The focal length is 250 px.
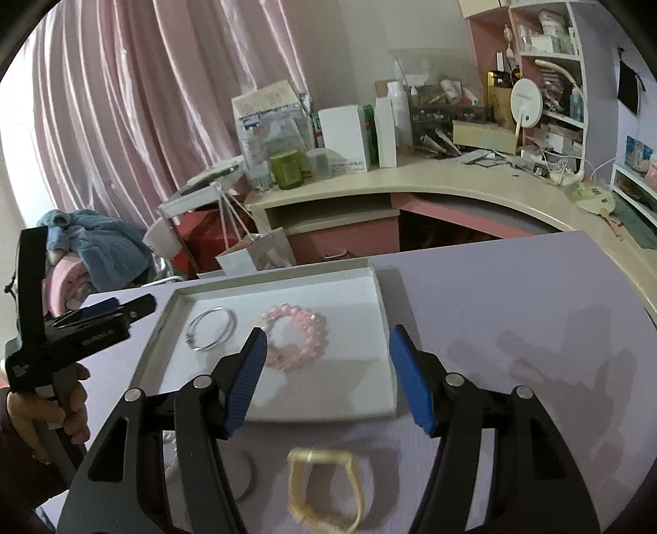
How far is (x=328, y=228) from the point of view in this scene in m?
0.68

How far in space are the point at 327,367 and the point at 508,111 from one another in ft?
3.07

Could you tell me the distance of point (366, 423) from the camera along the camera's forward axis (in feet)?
0.59

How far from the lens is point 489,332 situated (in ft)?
0.70

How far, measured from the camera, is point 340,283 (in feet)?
1.03

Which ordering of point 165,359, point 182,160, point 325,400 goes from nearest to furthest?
point 325,400 < point 165,359 < point 182,160

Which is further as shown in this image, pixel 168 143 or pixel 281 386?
pixel 168 143

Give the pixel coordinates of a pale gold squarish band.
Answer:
[322, 489]

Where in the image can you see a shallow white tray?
(375, 297)

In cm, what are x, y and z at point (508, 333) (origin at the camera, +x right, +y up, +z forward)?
(18.6, -6.8, 20.6)

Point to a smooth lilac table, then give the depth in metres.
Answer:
[513, 296], 0.236 metres

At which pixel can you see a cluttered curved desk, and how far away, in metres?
(451, 181), 0.526 metres

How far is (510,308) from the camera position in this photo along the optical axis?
22.6 cm

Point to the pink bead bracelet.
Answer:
(295, 339)

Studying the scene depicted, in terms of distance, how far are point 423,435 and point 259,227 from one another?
1.969 ft

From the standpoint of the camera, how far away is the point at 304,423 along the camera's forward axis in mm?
187

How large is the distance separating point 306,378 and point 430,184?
1.641 feet

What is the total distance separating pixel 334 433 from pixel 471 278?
233mm

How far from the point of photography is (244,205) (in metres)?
0.62

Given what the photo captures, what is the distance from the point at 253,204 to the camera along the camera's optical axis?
611 mm

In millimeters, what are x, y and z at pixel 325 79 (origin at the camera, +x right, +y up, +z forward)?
(-7, 682, 737)

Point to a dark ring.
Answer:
(246,481)

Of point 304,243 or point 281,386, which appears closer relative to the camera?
point 281,386
